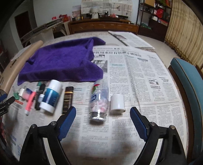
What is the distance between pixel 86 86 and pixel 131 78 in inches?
4.94

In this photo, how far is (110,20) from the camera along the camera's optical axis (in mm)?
1426

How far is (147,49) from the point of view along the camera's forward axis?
32.6 centimetres

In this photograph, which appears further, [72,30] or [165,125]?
[72,30]

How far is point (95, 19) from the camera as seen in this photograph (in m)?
1.376

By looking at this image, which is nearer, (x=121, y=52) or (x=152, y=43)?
(x=121, y=52)

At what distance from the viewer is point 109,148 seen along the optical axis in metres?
0.115

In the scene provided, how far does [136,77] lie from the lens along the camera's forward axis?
8.24 inches

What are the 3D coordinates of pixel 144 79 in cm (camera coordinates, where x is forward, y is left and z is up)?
(20.7, -12.0, 2.3)

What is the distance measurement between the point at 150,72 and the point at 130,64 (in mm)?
74

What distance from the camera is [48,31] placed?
958mm

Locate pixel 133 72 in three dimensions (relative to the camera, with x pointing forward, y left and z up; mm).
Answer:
(221, -92, 44)

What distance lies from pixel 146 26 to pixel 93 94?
2.526 meters

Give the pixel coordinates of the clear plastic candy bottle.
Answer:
(99, 100)

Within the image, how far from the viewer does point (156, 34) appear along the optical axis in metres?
1.574

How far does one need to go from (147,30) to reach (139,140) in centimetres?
251.9

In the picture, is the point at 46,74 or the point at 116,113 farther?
the point at 46,74

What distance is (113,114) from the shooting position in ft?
0.504
